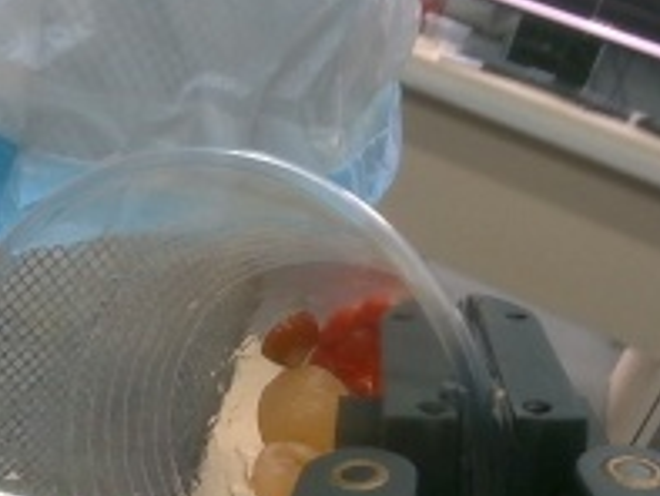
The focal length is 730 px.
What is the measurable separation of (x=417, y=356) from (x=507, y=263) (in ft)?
5.08

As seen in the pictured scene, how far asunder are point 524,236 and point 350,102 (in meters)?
1.42

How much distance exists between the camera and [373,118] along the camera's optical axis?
22.0 centimetres

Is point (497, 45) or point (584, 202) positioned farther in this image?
point (497, 45)

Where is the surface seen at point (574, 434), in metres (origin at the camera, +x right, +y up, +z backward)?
(0.026, -0.020, -0.074)

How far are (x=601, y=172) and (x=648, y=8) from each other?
53.6 centimetres

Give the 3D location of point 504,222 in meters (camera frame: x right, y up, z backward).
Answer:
(0.381, 0.053, -1.568)

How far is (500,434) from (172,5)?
0.12 meters

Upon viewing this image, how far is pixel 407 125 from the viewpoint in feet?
5.23

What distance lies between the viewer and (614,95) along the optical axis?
1859 mm

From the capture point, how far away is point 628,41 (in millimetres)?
1760

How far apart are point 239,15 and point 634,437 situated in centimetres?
164.6

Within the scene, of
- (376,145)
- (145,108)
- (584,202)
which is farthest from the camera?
(584,202)

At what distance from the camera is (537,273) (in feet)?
5.15

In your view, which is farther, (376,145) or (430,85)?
(430,85)

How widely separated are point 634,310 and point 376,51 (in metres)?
1.46

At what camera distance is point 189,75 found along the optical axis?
0.569 ft

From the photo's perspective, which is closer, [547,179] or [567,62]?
[547,179]

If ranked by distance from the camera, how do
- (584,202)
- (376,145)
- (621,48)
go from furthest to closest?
1. (621,48)
2. (584,202)
3. (376,145)

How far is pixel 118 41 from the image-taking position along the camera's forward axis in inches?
6.43

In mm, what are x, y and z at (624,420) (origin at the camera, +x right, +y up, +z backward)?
(713, -416, -1683)

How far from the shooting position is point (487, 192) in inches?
61.60

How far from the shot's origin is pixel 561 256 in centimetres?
154.0
